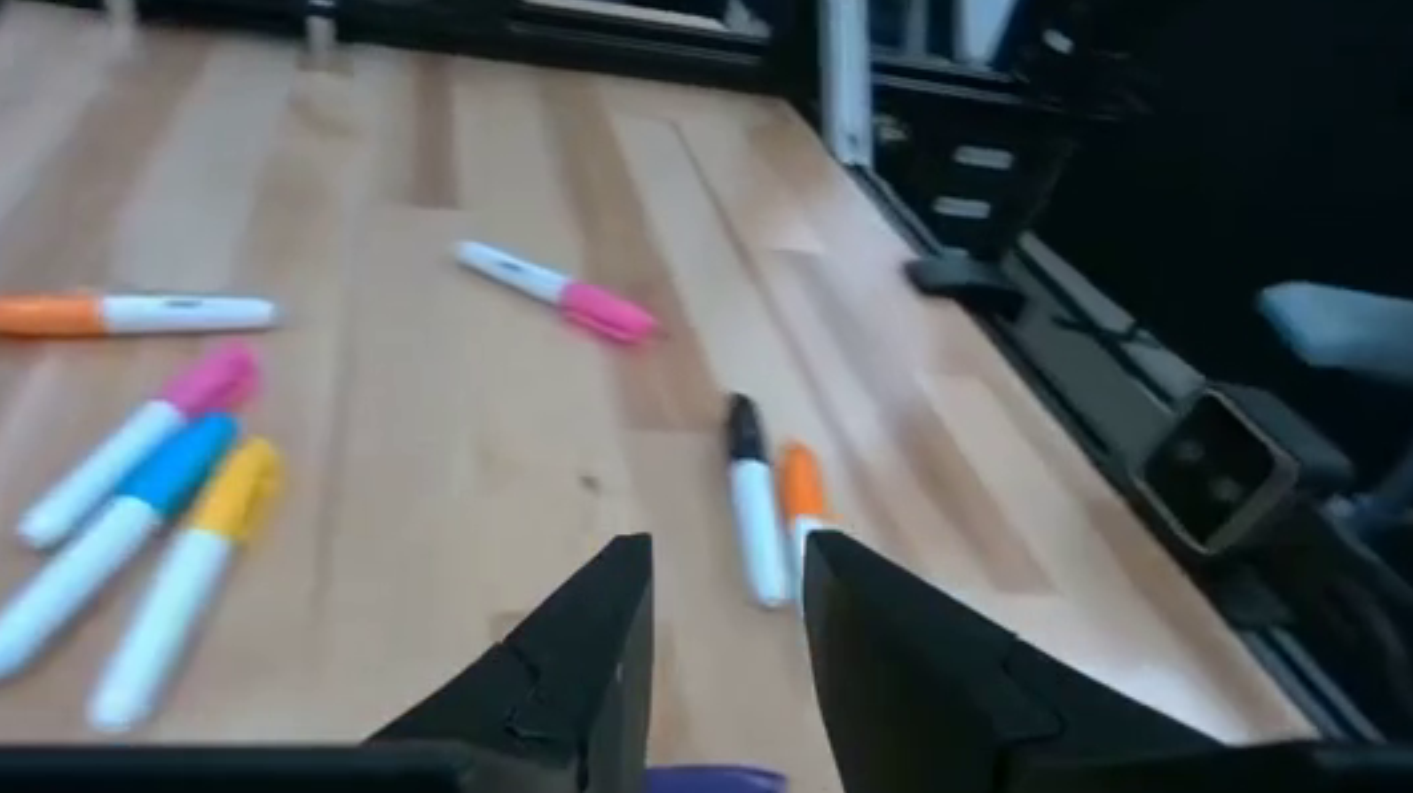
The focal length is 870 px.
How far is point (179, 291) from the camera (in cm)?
30.2
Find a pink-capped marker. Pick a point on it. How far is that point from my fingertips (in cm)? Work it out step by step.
Where the fingertips would meet: at (737, 576), depth ≈ 11.0 cm
Pink-capped marker: at (211, 387), depth ≈ 25.5 cm
Forward = object depth - fingertip depth = 25.5 - 11.0 = 14.5 cm
Right of the fingertips ≈ -14.3 cm
Down from the fingertips ≈ -3.1 cm
Distance = √(forward² + right² + down²) = √(14.5² + (-14.3)² + (-3.1)²) = 20.6 cm
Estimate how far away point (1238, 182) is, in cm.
204.3
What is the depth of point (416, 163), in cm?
41.5
